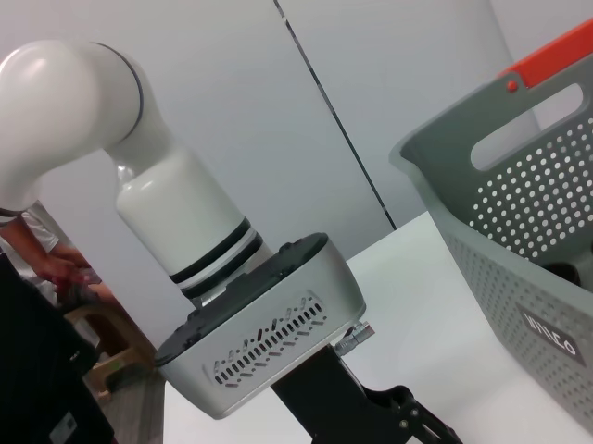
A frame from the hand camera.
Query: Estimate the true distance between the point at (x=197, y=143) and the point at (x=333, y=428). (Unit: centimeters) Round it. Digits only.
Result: 46
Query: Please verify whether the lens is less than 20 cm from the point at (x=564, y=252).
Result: No.
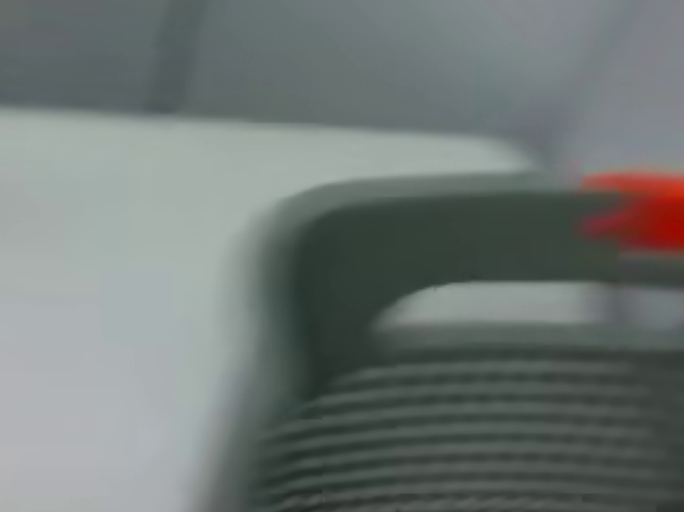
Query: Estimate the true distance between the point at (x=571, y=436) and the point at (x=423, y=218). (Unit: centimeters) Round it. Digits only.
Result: 14
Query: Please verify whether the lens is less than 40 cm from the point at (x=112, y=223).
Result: No.
